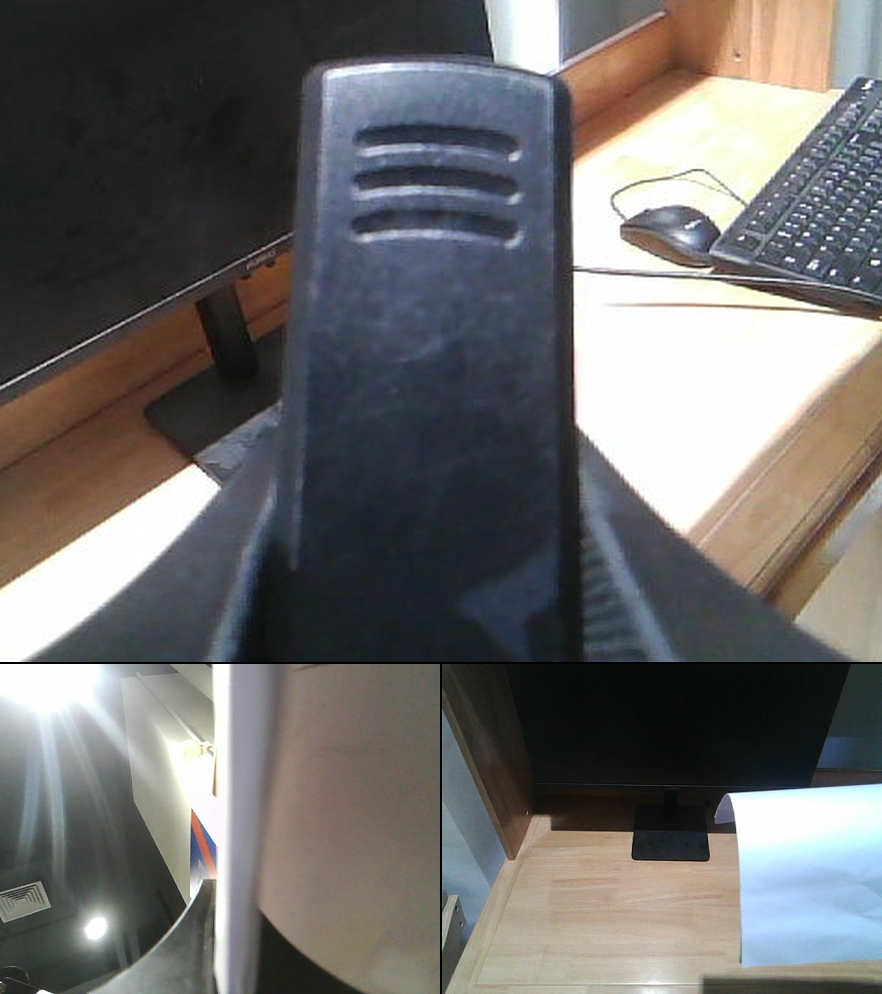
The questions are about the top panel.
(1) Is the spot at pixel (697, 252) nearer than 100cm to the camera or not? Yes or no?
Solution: yes
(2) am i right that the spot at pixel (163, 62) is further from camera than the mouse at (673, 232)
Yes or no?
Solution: no
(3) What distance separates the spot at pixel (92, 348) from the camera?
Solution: 0.60m
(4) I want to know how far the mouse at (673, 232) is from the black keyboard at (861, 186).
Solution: 0.19m
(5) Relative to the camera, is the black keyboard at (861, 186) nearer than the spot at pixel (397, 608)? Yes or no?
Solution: no
